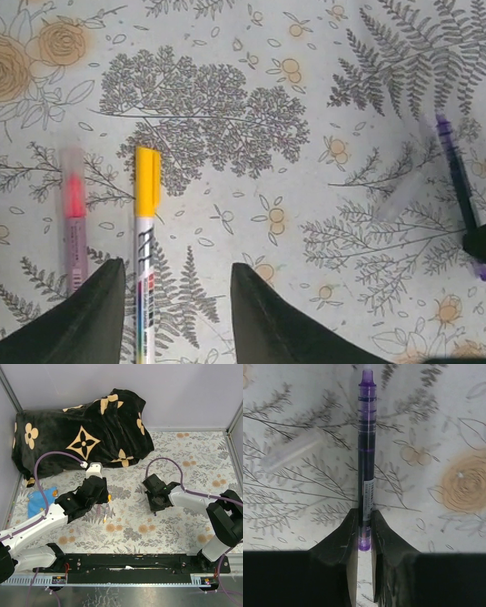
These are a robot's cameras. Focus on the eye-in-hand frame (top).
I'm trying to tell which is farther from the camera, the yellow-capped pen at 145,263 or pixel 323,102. Comparing pixel 323,102 and the yellow-capped pen at 145,263, the more distant object is pixel 323,102.
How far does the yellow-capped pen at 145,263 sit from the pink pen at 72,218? The distance separating the pink pen at 72,218 and the yellow-capped pen at 145,263 is roughly 48 mm.
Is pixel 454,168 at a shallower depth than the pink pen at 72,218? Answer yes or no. no
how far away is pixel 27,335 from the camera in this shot Pixel 27,335 has a depth from the camera of 84 mm.
